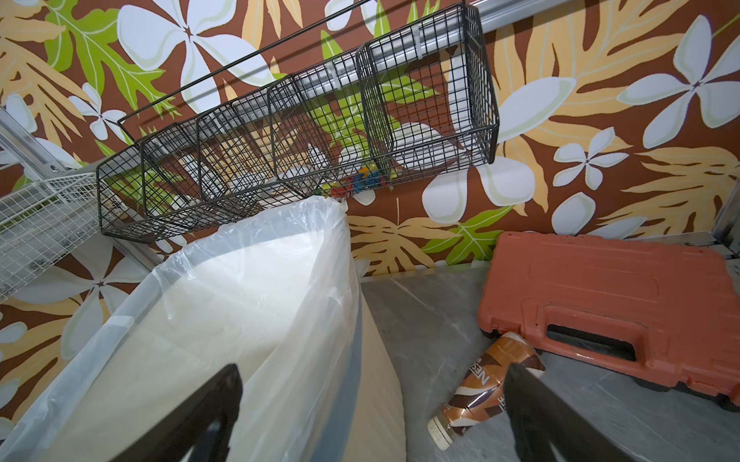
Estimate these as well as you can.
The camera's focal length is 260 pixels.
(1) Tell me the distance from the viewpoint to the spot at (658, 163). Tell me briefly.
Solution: From the lens, the spot at (658, 163) is about 38.6cm away.
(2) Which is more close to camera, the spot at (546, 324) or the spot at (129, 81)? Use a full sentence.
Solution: Of the spot at (546, 324) and the spot at (129, 81), nearest the camera position is the spot at (546, 324).
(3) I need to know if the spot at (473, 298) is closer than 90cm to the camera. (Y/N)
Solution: Y
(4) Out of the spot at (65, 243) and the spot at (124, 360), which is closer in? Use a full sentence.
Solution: Of the spot at (124, 360) and the spot at (65, 243), the one nearer the lens is the spot at (124, 360).
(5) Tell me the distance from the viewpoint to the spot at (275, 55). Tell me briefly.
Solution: The camera is separated from the spot at (275, 55) by 37.0cm.
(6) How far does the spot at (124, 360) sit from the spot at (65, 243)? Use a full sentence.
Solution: Measured in 3D, the distance from the spot at (65, 243) to the spot at (124, 360) is 36.9cm.
